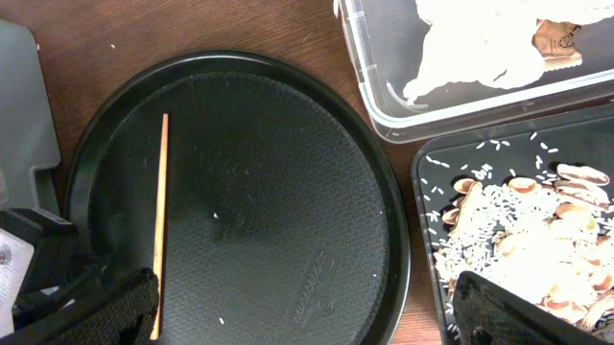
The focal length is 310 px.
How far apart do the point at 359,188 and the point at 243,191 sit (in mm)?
111

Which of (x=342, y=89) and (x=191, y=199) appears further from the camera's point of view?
(x=191, y=199)

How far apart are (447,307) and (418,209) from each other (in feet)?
0.283

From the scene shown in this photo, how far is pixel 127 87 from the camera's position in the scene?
0.313 metres

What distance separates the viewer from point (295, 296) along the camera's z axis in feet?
0.965

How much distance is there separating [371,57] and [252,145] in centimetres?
13.3

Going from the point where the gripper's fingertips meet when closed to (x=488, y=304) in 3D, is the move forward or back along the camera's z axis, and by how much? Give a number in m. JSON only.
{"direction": "back", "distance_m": 0.017}

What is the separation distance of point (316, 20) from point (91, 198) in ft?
1.009

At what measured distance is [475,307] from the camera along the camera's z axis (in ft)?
0.273

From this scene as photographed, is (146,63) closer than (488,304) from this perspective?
No

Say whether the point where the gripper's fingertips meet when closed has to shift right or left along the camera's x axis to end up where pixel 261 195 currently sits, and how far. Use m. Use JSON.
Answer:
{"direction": "left", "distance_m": 0.041}

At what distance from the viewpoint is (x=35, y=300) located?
0.203 meters

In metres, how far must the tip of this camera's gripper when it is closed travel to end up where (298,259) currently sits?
0.202

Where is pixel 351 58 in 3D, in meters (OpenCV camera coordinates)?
(0.041, -0.098, 0.270)

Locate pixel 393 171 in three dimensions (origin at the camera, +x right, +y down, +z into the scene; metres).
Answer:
(0.077, -0.001, 0.269)

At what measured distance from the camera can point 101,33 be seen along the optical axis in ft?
1.113

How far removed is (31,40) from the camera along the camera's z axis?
0.356 meters

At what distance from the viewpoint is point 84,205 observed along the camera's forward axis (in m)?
0.345

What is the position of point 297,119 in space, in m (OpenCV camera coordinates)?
(-0.006, -0.048, 0.286)

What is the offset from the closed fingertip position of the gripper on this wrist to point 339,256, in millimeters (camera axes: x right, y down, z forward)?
(32, 42, 187)

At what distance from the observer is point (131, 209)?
0.335m

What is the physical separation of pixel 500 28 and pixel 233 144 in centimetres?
23.3

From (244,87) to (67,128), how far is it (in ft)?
0.738

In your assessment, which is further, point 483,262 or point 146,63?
point 146,63

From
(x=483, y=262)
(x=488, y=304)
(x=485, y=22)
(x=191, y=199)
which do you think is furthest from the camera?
(x=191, y=199)

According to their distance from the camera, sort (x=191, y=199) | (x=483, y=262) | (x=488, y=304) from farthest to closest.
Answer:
1. (x=191, y=199)
2. (x=483, y=262)
3. (x=488, y=304)

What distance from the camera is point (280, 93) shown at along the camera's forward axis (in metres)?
0.289
